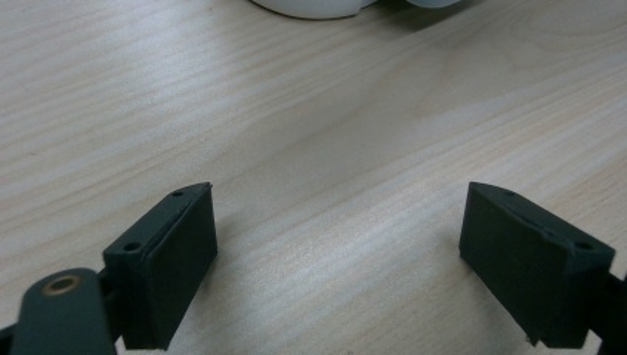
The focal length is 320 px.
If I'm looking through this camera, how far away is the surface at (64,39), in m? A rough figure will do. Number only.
0.15
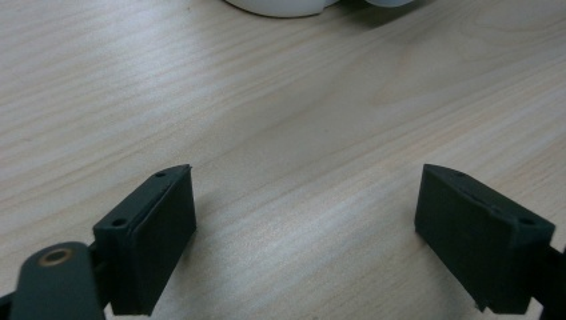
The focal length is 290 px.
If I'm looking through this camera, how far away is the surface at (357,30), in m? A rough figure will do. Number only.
0.16
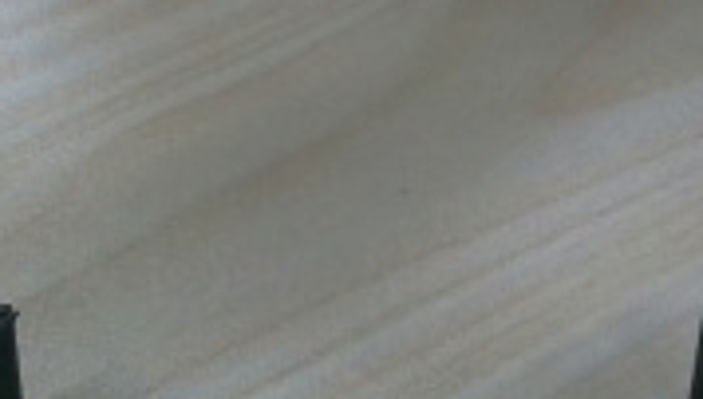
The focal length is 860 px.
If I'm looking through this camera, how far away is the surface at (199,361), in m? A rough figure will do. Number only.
0.11
